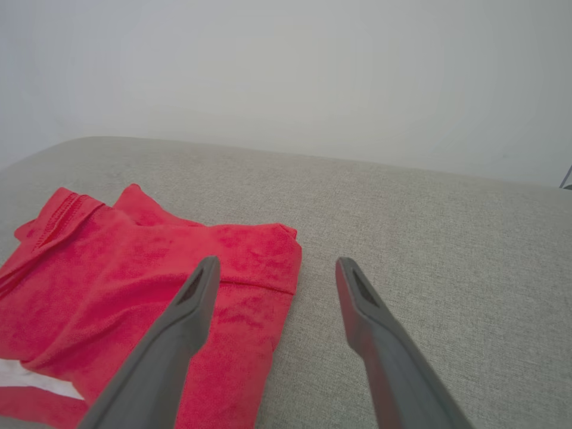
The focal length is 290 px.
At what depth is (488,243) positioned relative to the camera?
259 mm

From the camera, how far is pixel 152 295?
166 mm

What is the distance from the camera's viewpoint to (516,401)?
16.5cm

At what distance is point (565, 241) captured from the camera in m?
0.264

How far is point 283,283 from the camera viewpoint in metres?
0.191

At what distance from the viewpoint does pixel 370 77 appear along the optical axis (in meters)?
0.512

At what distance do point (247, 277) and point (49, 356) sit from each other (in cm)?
11.8

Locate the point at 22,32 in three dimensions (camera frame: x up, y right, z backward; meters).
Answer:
(0.455, -0.656, -0.670)

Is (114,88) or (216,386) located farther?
(114,88)

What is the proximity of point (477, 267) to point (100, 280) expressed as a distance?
274 mm

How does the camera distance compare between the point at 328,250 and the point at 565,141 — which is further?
the point at 565,141

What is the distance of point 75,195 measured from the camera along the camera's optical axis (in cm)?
23.6

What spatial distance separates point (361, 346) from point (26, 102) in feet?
3.747

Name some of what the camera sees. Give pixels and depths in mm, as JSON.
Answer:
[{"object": "garment", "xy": [131, 286], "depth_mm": 163}]

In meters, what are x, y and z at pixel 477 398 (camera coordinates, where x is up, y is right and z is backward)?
(-0.105, 0.109, -0.168)

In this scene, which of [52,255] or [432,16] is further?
[432,16]

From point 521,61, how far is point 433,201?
0.317 meters

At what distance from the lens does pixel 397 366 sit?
68 millimetres
